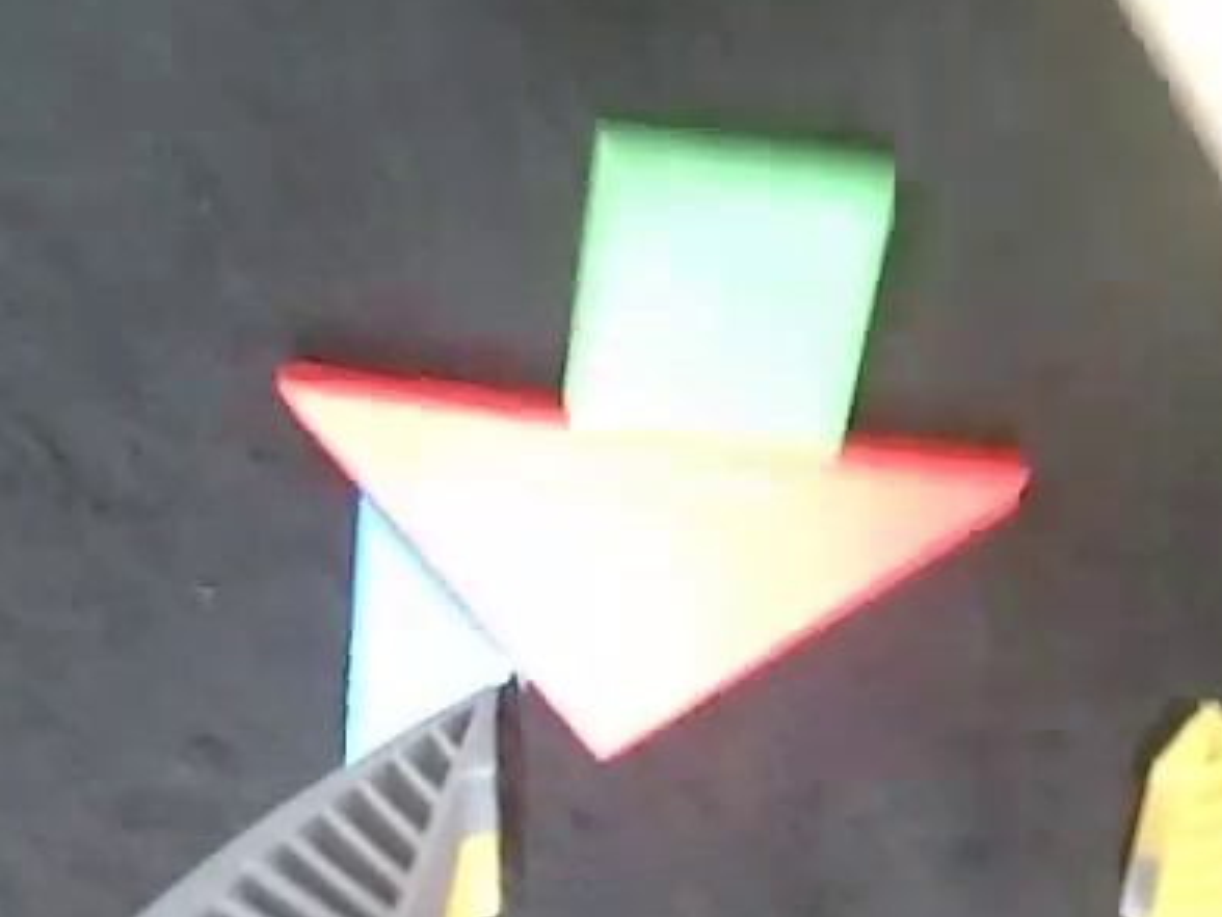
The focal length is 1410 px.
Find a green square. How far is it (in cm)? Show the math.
Location: (731, 279)
Opposite edges: (575, 270), (875, 302)
Size in pixels = √((875 − 575)² + (302 − 270)²) = 302 px
Actual size ≈ 3.5 cm
Distance from the camera = focal length × actual size ÷ size in pixels = 1410 × 3.5 ÷ 302 = 16.3 cm
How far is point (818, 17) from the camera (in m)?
0.164
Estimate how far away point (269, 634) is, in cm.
19.5
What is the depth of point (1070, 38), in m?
0.164
